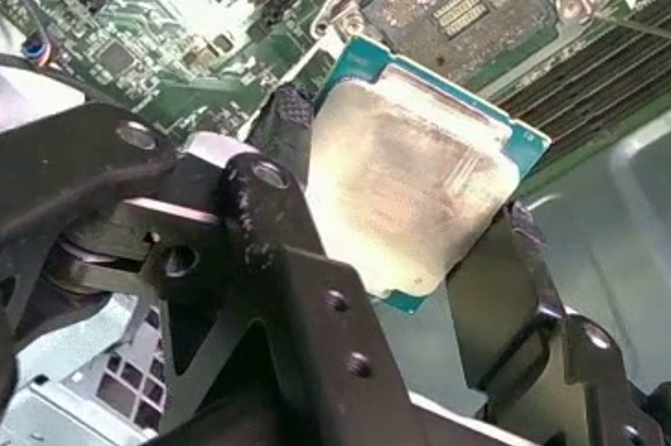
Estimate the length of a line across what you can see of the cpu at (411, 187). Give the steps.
Actual size ≈ 4.1 cm
Edge pixels: (312, 131), (483, 228)
Size in pixels = √((483 - 312)² + (228 - 131)²) = 197 px
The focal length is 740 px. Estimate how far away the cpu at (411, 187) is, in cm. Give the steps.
Depth = focal length · actual size / size in pixels = 740 · 4.1 / 197 = 15.4 cm
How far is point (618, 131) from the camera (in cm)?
31.5
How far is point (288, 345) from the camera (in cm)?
7.9
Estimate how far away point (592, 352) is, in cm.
11.4
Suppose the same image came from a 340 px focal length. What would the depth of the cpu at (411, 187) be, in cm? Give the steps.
Depth = focal length · actual size / size in pixels = 340 · 4.1 / 197 = 7.1 cm
